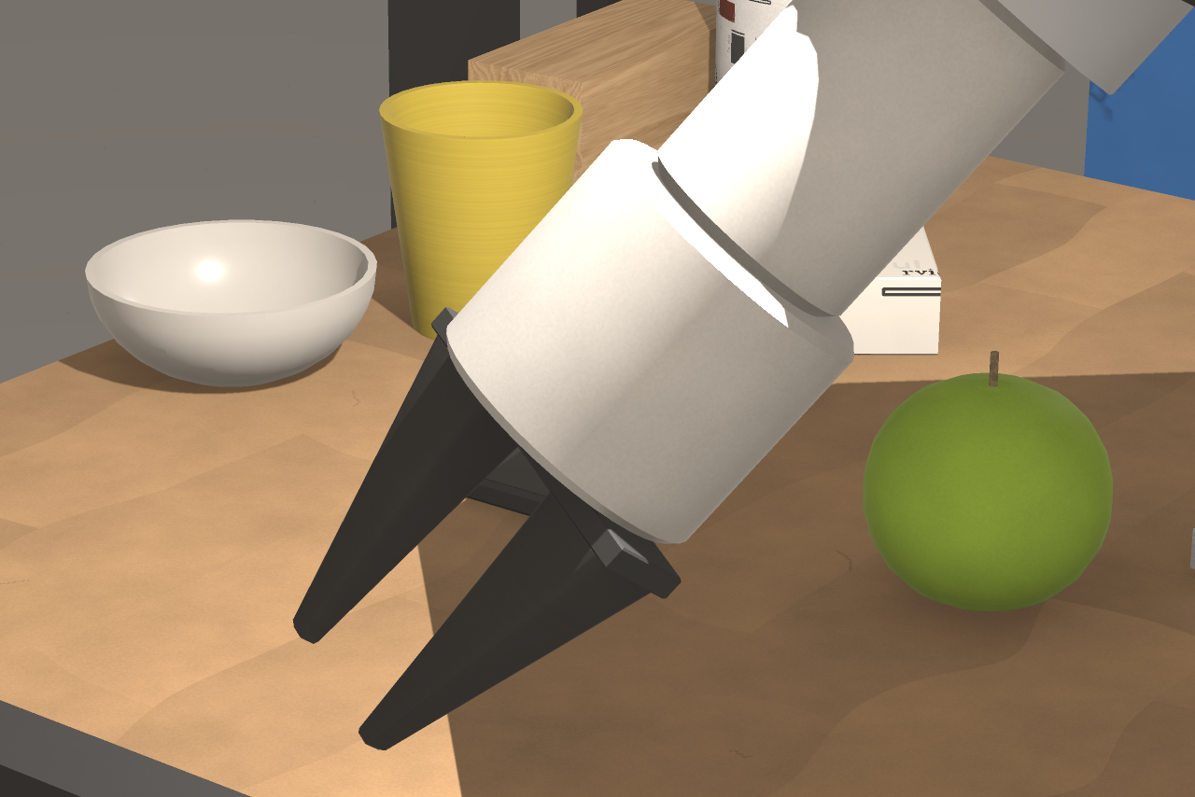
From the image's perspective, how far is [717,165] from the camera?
2.417ft

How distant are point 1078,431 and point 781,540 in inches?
4.42

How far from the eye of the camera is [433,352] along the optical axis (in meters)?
0.792

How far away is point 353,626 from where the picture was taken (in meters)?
1.026

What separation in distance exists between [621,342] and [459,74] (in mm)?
2093

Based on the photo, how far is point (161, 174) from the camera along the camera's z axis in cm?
341.5

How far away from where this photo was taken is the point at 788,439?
1163mm

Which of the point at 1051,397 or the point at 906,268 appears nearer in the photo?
the point at 1051,397

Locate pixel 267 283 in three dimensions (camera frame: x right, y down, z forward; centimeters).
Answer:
(-11.7, -4.1, 125.3)

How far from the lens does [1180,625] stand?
40.59 inches

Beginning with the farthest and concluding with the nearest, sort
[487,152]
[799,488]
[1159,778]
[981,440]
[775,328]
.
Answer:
[487,152], [799,488], [981,440], [1159,778], [775,328]

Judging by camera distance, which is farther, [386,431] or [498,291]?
[386,431]

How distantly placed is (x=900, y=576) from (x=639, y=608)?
0.253ft

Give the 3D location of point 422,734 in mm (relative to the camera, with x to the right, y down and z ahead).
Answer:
(-48, 91, 962)

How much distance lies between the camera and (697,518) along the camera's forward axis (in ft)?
2.492

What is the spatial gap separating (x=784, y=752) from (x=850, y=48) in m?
0.282

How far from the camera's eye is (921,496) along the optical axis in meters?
1.007
